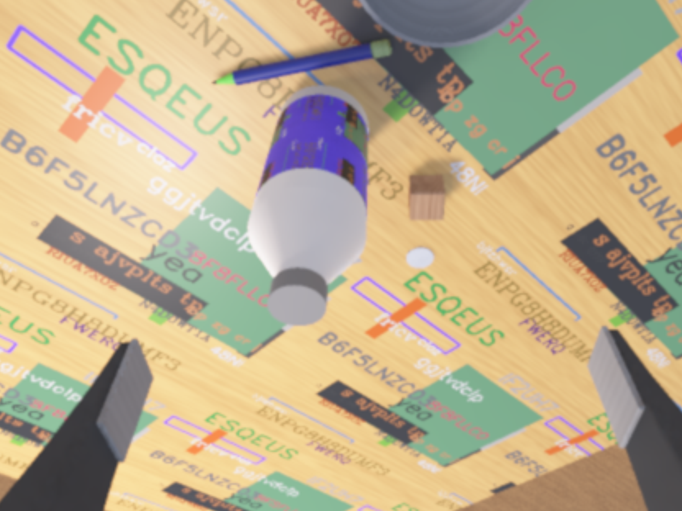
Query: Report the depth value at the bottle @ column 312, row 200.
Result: 302 millimetres
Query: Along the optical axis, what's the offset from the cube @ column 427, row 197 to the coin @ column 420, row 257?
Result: 76 millimetres
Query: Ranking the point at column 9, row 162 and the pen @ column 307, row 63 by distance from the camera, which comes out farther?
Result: the point at column 9, row 162
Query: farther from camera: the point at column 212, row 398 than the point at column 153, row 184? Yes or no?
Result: yes
